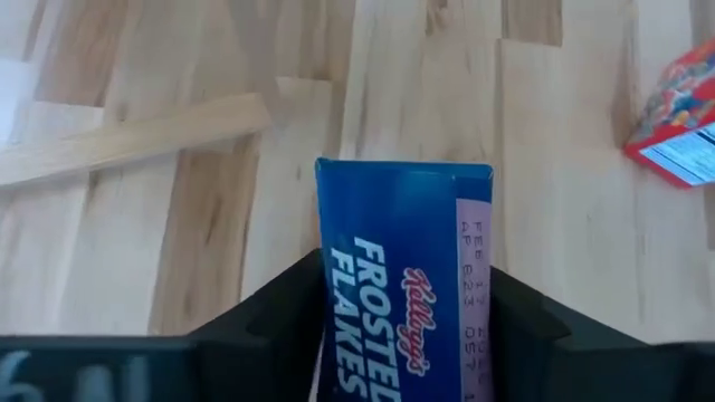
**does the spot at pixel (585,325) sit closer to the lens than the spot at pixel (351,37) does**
yes

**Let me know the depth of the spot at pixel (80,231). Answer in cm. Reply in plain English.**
The distance from the camera to the spot at pixel (80,231) is 18.5 cm.

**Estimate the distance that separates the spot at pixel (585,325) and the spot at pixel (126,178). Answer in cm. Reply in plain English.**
The distance from the spot at pixel (585,325) to the spot at pixel (126,178) is 21.2 cm.

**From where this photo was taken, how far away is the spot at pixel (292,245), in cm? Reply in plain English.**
The camera is separated from the spot at pixel (292,245) by 19.2 cm.

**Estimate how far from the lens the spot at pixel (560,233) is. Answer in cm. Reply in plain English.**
Measured from the camera, the spot at pixel (560,233) is 20.4 cm away.

